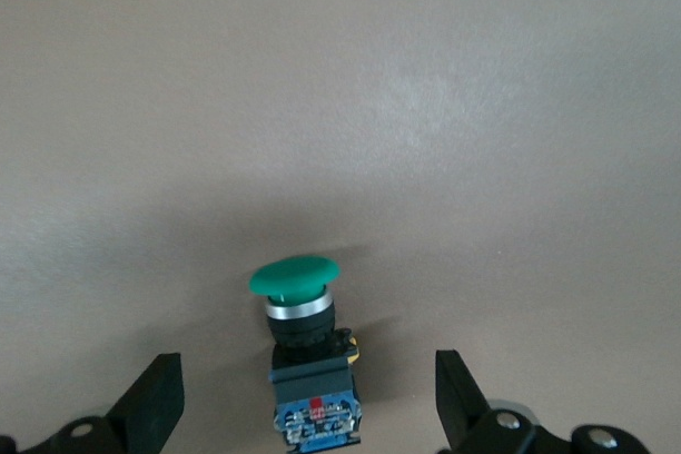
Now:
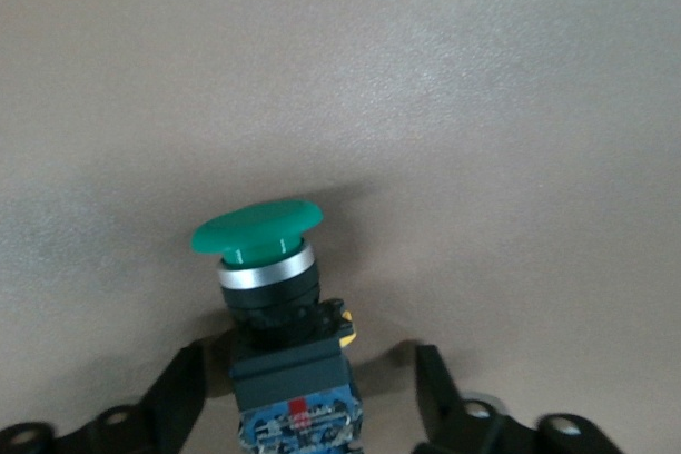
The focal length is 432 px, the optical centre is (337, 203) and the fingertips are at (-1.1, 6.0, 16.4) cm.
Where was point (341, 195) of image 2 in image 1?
[353, 253]
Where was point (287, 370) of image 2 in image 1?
[309, 378]
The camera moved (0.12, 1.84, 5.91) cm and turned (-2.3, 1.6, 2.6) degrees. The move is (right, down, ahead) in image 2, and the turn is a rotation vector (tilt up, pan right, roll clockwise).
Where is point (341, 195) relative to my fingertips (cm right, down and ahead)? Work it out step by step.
Same point in image 1: (353, 253)
Lens distortion: small
Corrected for the turn = (353, 253) rotated by (2.3, -1.6, -2.6) degrees = (343, 235)
Disparity in y = 235 − 195 = 40 px
Pixels from centre = 235 − 203 = 32 px
Depth = (focal length × move down − pixels from centre × move ahead) ÷ disparity = (432 × 1.84 − 32 × 5.91) ÷ 40 = (794.88 − 189.12) ÷ 40 = 605.76 ÷ 40 = 15.1 cm
Right of the camera = (x − centre x) × depth ÷ focal length = (341 − 337) × 15.1 ÷ 432 = 0.1 cm
Down from the camera = (y − centre y) × depth ÷ focal length = (195 − 203) × 15.1 ÷ 432 = -0.3 cm
Offset = (right, down, depth) − fingertips = (0.1, -0.3, 15.1) − (-1.1, 6.0, 16.4) = (1.2, -6.3, -1.3) cm
Between the fingers? no
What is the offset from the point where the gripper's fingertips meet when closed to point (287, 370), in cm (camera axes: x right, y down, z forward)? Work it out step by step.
Same point in image 1: (309, 378)
Lens distortion: small
Corrected for the turn = (309, 378) rotated by (2.3, -1.6, -2.6) degrees = (305, 360)
Disparity in x = 305 − 287 = 18 px
Pixels from centre = 305 − 337 = -32 px
Depth = (focal length × move right − pixels from centre × move ahead) ÷ disparity = (432 × 0.12 − (-32) × 5.91) ÷ 18 = (51.84 − (-189.12)) ÷ 18 = 240.96 ÷ 18 = 13.4 cm
Right of the camera = (x − centre x) × depth ÷ focal length = (287 − 337) × 13.4 ÷ 432 = -1.6 cm
Down from the camera = (y − centre y) × depth ÷ focal length = (370 − 203) × 13.4 ÷ 432 = 5.2 cm
Offset = (right, down, depth) − fingertips = (-1.6, 5.2, 13.4) − (-1.1, 6.0, 16.4) = (-0.5, -0.8, -3.0) cm
Between the fingers? maybe
